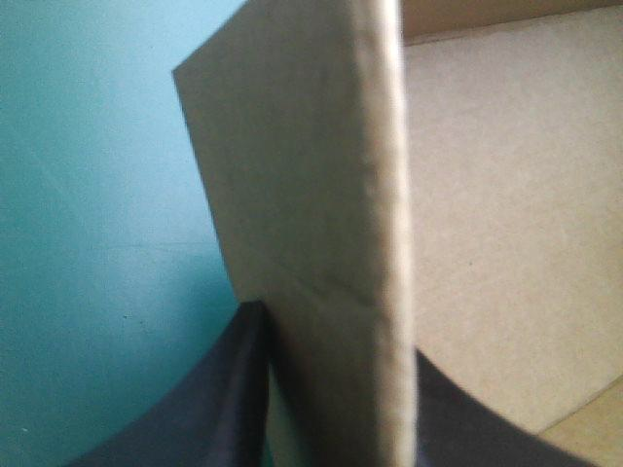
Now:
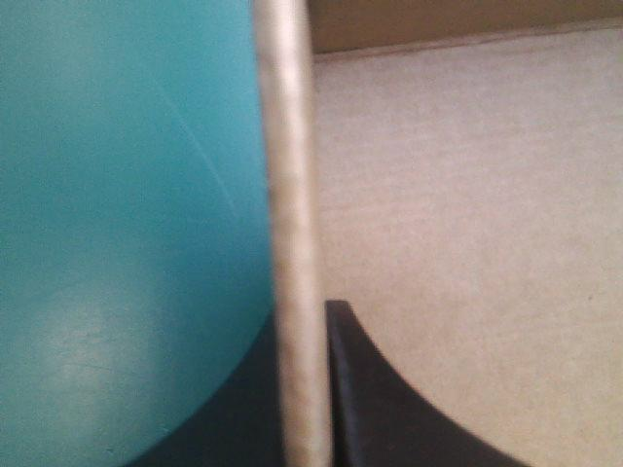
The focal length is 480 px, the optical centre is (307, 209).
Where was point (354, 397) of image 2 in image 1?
on the gripper
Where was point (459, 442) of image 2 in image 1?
on the gripper
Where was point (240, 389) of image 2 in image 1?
on the gripper
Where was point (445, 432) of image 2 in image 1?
on the gripper
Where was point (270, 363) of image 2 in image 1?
on the gripper
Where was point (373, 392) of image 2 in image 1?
on the gripper
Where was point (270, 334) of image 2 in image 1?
on the gripper
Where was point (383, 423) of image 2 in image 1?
on the gripper
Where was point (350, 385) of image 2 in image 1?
on the gripper
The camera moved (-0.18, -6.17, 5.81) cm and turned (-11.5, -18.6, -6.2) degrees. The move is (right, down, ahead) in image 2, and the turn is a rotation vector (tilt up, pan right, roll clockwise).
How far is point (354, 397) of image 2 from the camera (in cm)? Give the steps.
In image 1: it moves with the camera, so can't triangulate
Depth by eye ≈ 7.5 cm
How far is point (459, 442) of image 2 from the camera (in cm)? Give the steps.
In image 1: it moves with the camera, so can't triangulate
Depth by eye ≈ 6.2 cm
